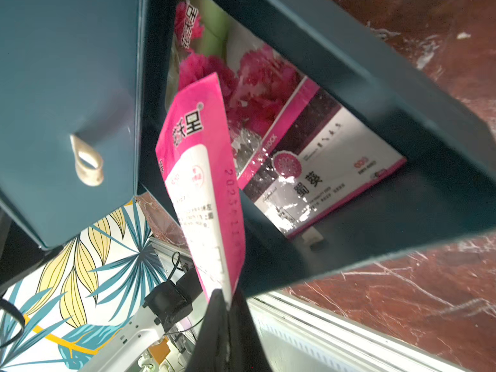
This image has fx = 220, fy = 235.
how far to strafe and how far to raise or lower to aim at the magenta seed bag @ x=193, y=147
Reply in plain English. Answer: To line the gripper up with the magenta seed bag, it should move 15 mm left and 56 mm up.
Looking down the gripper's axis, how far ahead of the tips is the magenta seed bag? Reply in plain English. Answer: The remaining forward travel before the fingers are even with the magenta seed bag is 26 mm.
